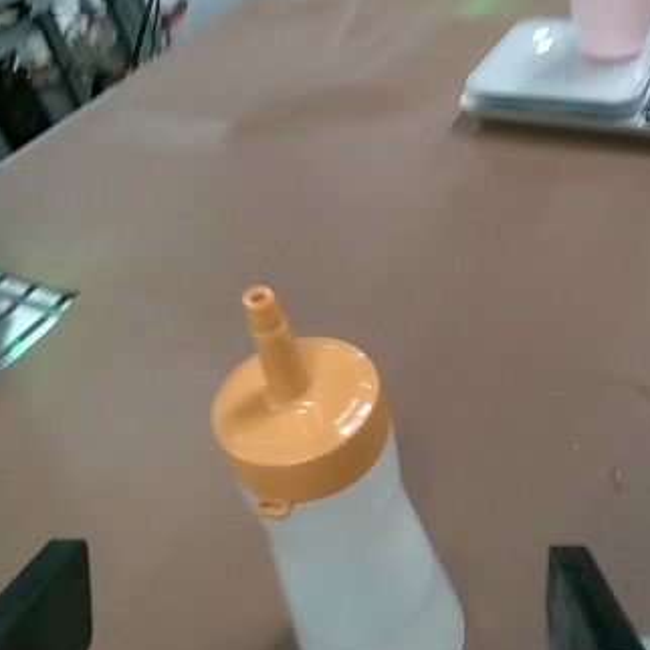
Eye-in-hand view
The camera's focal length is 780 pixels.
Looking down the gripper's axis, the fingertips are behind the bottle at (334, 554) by nine centimetres.
